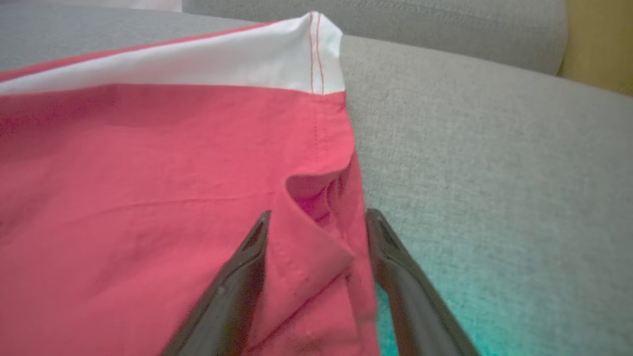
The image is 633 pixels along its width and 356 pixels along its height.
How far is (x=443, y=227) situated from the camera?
0.095m

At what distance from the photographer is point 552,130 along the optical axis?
12.0cm

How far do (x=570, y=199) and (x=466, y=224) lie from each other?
1.99 inches

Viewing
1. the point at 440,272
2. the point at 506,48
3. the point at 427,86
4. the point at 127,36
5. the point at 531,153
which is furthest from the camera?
the point at 506,48

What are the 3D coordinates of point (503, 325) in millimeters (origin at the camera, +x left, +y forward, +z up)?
(-62, 79, -42)

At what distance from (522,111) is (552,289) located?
0.094 m

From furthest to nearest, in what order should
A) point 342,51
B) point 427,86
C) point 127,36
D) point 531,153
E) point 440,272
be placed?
point 127,36
point 342,51
point 427,86
point 531,153
point 440,272

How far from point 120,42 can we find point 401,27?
0.963 feet

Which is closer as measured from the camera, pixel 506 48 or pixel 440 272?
pixel 440 272

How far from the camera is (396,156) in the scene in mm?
111

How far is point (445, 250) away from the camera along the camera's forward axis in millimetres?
90

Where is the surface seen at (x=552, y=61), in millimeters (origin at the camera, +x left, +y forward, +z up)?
(-286, 279, 167)

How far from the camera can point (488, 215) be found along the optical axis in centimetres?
9.7

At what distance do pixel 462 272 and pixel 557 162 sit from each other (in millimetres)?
77

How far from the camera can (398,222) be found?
0.095m

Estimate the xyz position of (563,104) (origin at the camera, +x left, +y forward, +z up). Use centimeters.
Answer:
(-13.9, 13.1, 5.3)

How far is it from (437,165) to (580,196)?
2.44 inches

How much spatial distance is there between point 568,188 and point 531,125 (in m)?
0.038

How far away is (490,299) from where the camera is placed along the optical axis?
0.270 ft

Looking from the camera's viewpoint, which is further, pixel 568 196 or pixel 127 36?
pixel 127 36

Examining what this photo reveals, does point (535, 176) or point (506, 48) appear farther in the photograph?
point (506, 48)

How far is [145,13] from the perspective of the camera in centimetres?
20.2

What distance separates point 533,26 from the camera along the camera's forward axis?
0.864 ft
